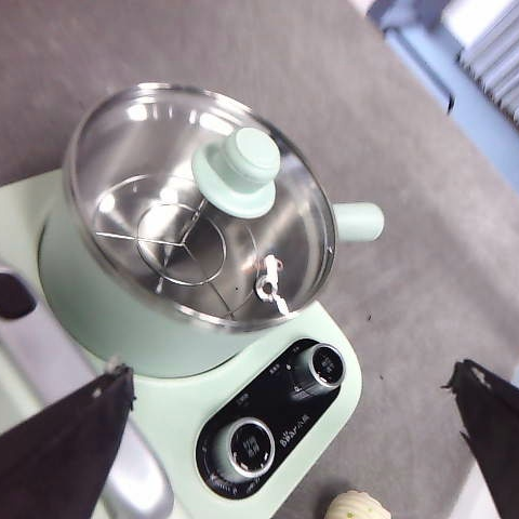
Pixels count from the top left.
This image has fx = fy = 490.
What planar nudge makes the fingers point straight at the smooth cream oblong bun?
right 4.5 centimeters, down 22.6 centimeters
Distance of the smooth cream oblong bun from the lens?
36.5 centimeters
